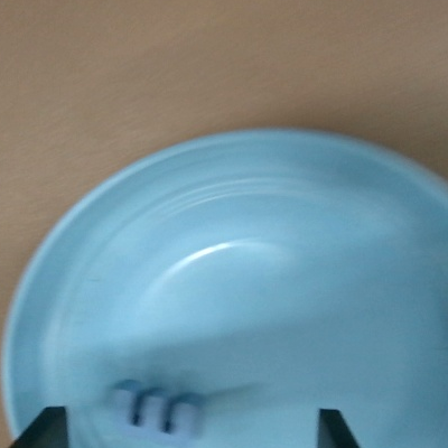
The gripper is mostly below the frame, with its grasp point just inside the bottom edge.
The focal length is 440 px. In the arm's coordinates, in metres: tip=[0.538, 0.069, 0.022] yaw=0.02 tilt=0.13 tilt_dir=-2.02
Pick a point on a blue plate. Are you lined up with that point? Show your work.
Blue plate: pixel (395, 278)
Where the gripper would land: (197, 410)
Offset right in the image ~ 0.080 m
Offset up in the image ~ 0.054 m
Image right, in the arm's axes = (cos(yaw), sin(yaw)) = (cos(0.02), sin(0.02)) = (1.000, 0.020)
Image up, in the arm's axes = (-sin(yaw), cos(yaw)) = (-0.020, 1.000)
Move = offset right * image right + offset up * image up = 0.080 * (1.000, 0.020) + 0.054 * (-0.020, 1.000) = (0.079, 0.056) m
New position = tip + move = (0.538, 0.069) + (0.079, 0.056) = (0.617, 0.125) m
Length of the move = sqrt(0.079**2 + 0.056**2) = 0.097 m
Lined up (within 0.02 m)? 0.097 >= 0.02, so no
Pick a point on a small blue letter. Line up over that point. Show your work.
Small blue letter: pixel (156, 409)
Where the gripper would land: (197, 410)
Offset right in the image ~ -0.017 m
Offset up in the image ~ 0.000 m
Image right, in the arm's axes = (cos(yaw), sin(yaw)) = (cos(0.02), sin(0.02)) = (1.000, 0.020)
Image up, in the arm's axes = (-sin(yaw), cos(yaw)) = (-0.020, 1.000)
Move = offset right * image right + offset up * image up = -0.017 * (1.000, 0.020) + 0.000 * (-0.020, 1.000) = (-0.017, 0.000) m
New position = tip + move = (0.538, 0.069) + (-0.017, 0.000) = (0.521, 0.069) m
Length of the move = sqrt((-0.017)**2 + 0.000**2) = 0.017 m
Lined up before the move (within 0.02 m)? 0.017 < 0.02, so yes
